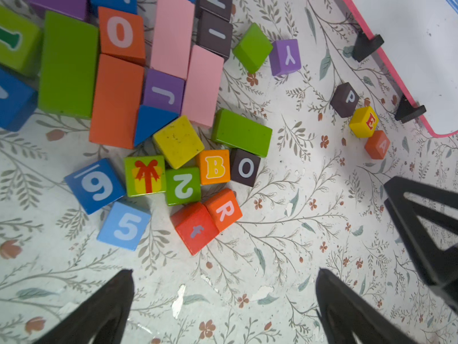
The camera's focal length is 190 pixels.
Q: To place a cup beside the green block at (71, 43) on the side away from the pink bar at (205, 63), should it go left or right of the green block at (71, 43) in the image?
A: Left
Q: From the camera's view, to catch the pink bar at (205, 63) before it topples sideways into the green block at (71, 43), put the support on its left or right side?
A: Left
